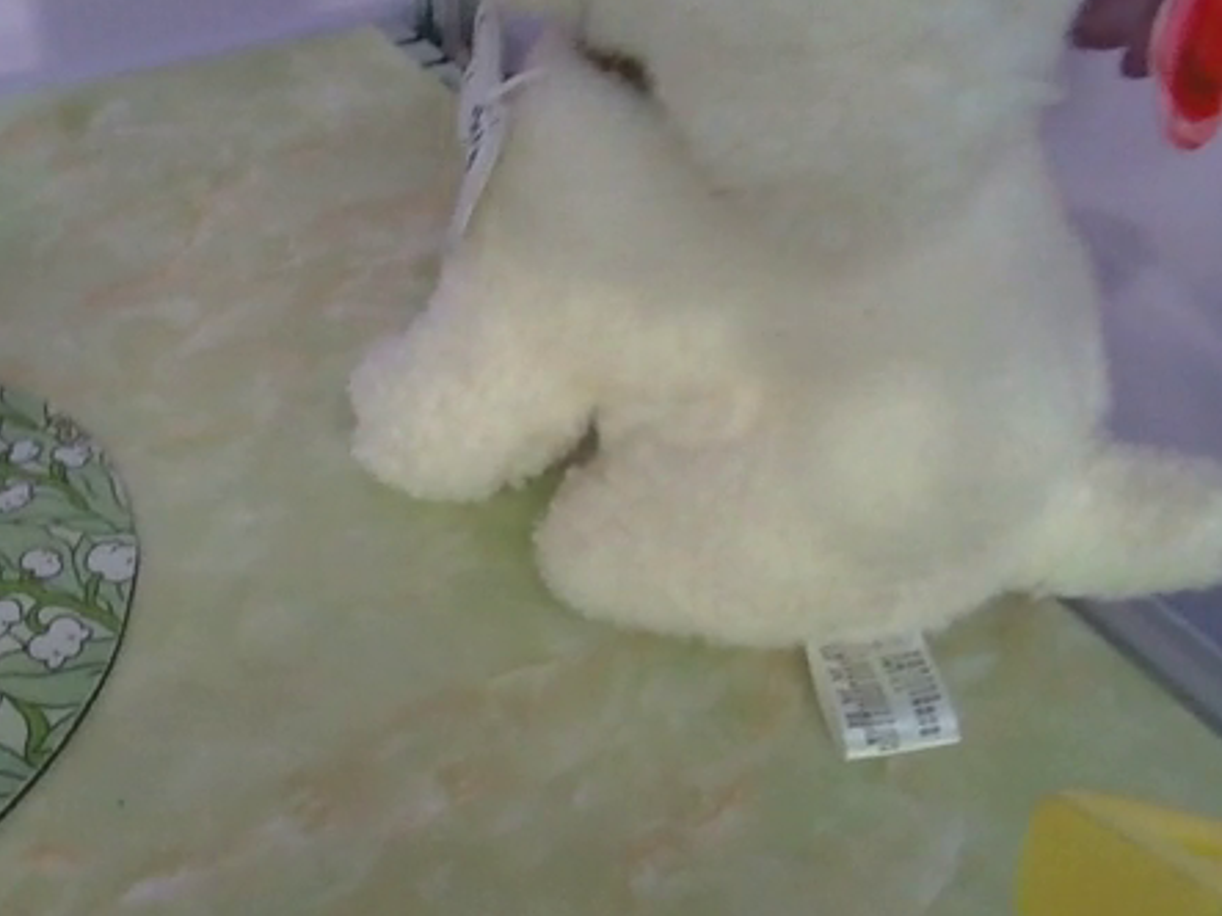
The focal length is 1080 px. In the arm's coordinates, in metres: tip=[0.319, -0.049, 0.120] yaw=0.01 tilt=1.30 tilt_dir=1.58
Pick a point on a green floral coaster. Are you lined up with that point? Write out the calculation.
Green floral coaster: at (9, 506)
Where the gripper would land if it went straight down: below the image
Error right in the image ≈ -0.118 m
Error up in the image ≈ 0.148 m
Image right, in the arm's axes = (cos(yaw), sin(yaw)) = (cos(0.01), sin(0.01)) = (1.000, 0.010)
Image up, in the arm's axes = (-sin(yaw), cos(yaw)) = (-0.010, 1.000)
Move = error right · image right + error up · image up = -0.118 · (1.000, 0.010) + 0.148 · (-0.010, 1.000) = (-0.119, 0.147) m
Goal = tip + move = (0.319, -0.049) + (-0.119, 0.147) = (0.200, 0.098) m
Length of the move = √((-0.119)² + 0.147²) = 0.189 m
Lined up (within 0.02 m)? 0.189 ≥ 0.02, so no
